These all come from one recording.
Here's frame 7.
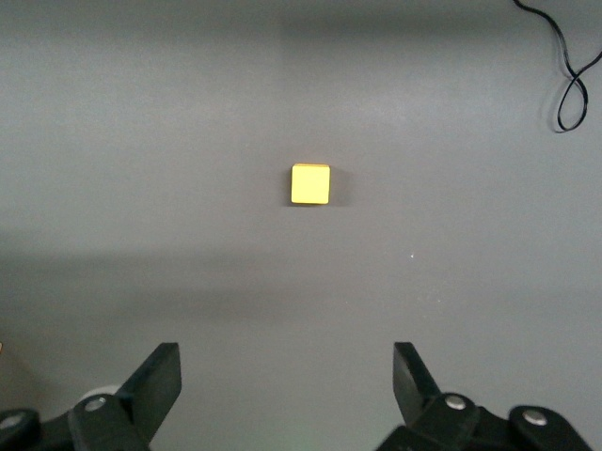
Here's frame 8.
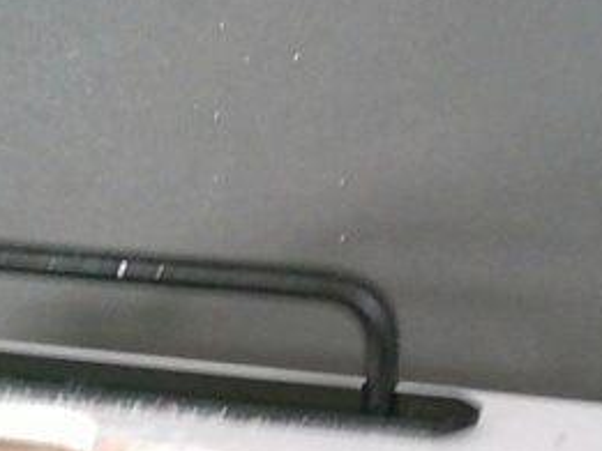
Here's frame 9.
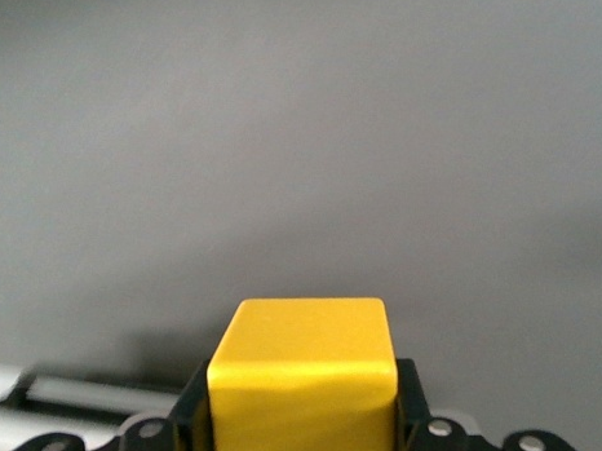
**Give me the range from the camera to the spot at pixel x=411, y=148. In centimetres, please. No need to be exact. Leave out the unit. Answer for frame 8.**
35

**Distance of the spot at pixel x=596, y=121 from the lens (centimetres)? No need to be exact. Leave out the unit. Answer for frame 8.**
33

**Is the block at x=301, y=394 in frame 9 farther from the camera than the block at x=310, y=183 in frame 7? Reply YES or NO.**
NO

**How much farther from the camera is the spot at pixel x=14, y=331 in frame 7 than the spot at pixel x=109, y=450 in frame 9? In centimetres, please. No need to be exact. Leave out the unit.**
49

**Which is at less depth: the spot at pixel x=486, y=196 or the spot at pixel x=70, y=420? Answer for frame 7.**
spot at pixel x=70, y=420

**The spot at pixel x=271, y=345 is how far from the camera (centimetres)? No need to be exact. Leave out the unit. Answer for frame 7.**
60

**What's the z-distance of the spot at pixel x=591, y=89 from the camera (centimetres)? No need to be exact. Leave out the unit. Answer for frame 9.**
38

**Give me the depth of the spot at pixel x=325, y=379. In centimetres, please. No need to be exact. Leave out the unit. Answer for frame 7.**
61

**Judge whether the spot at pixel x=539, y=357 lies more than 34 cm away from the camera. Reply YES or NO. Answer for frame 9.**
YES

